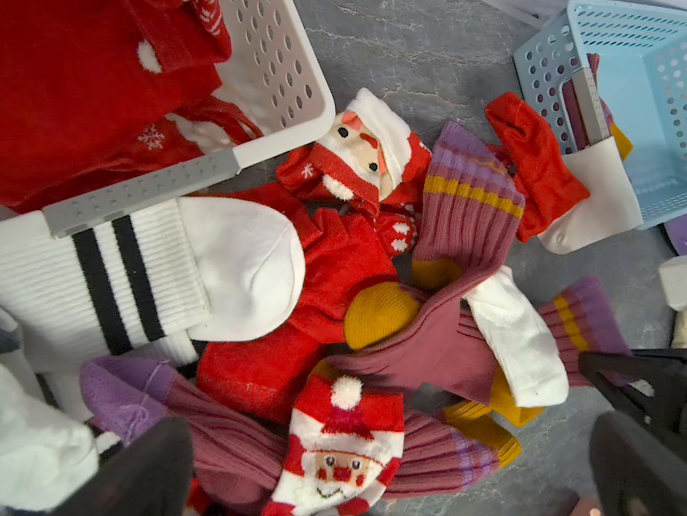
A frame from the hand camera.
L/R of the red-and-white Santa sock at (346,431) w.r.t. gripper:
left
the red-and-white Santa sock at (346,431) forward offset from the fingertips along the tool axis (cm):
10.7
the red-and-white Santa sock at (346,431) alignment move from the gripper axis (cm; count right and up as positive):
[-2.2, -14.4]
